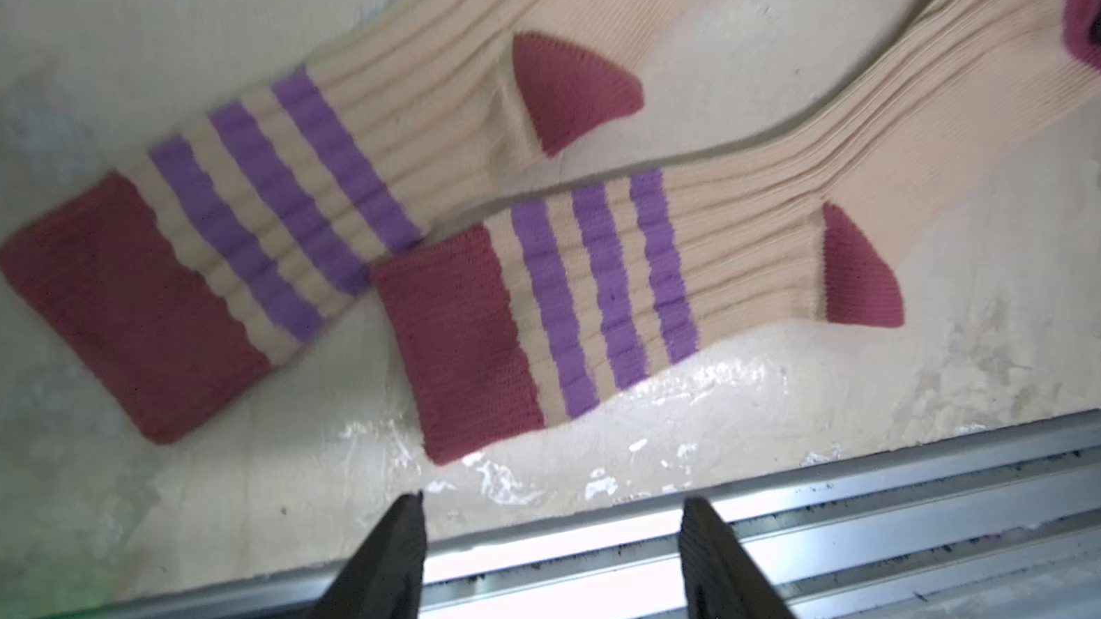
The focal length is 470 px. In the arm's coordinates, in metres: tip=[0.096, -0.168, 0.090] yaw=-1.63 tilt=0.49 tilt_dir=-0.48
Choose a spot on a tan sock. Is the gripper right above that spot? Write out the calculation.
Tan sock: pixel (570, 297)
Spot straight below the gripper: (522, 402)
Offset right in the picture ≈ 0.018 m
Offset up in the picture ≈ 0.035 m
Picture right, in the arm's axes = (cos(yaw), sin(yaw)) = (cos(-1.63), sin(-1.63)) = (-0.059, -0.998)
Picture up, in the arm's axes = (-sin(yaw), cos(yaw)) = (0.998, -0.059)
Move = offset right × picture right + offset up × picture up = 0.018 × (-0.059, -0.998) + 0.035 × (0.998, -0.059) = (0.034, -0.020) m
Goal = tip + move = (0.096, -0.168) + (0.034, -0.020) = (0.130, -0.188) m
Distance to move = √(0.034² + (-0.020)²) = 0.039 m
Lined up (within 0.02 m)? 0.039 ≥ 0.02, so no
